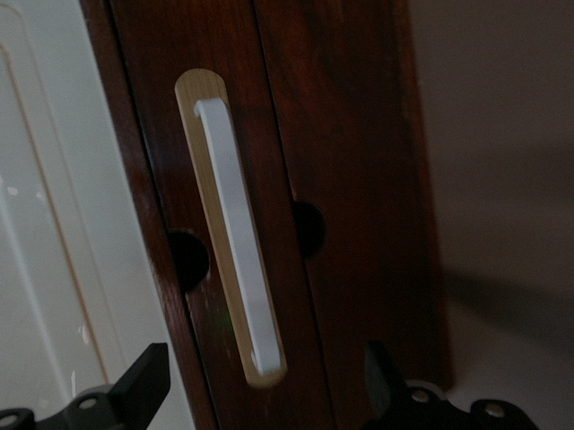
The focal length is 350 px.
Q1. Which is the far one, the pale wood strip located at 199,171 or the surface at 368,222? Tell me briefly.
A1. The surface at 368,222 lies farther out.

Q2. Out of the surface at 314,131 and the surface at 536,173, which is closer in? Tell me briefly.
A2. That would be the surface at 536,173.

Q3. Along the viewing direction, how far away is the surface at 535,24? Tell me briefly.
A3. I'd say 16.3 centimeters.

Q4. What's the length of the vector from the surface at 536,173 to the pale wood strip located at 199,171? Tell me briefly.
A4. Approximately 18.3 centimeters.

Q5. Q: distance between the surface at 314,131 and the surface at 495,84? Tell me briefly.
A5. The distance is about 10.4 centimeters.

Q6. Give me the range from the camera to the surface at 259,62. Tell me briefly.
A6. It's about 20.8 centimeters away.

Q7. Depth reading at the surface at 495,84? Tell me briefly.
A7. Close to 18.9 centimeters.

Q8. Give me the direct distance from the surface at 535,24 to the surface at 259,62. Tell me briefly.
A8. Best guess: 14.1 centimeters.

